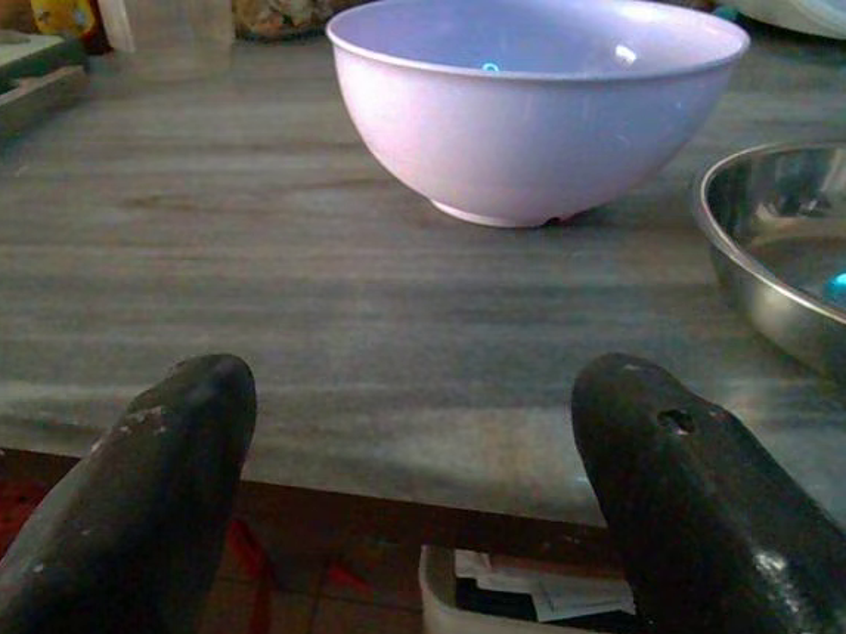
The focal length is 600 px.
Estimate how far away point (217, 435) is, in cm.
8.1
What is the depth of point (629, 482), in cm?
8.1
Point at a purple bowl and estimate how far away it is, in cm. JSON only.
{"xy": [535, 104], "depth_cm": 16.3}
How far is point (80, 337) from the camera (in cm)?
17.4
